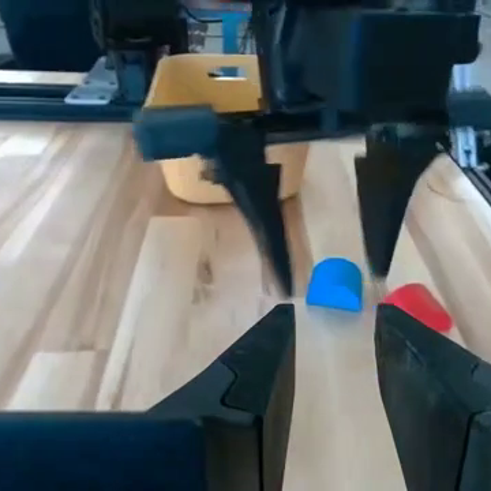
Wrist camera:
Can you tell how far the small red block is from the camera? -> 11 inches
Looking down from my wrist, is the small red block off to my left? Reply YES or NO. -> NO
